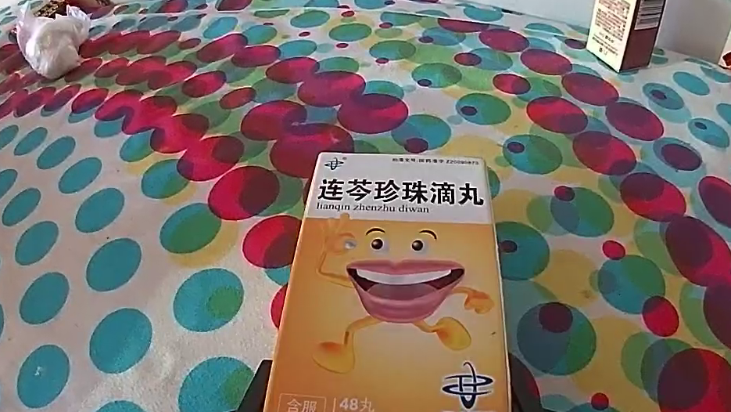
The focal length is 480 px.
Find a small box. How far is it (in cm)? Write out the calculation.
Location: (392, 345)
Endpoints: (283, 309), (502, 317)
Apparent size = sqrt((502 - 283)^2 + (317 - 309)^2) = 219 px
True size: about 4.8 cm
Distance from the camera = focal length * true size / apparent size = 480 * 4.8 / 219 = 10.5 cm
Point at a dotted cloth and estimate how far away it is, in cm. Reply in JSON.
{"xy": [722, 320], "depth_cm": 13.2}
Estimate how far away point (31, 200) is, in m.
0.180
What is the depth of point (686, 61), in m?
0.240
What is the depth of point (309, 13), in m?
0.268
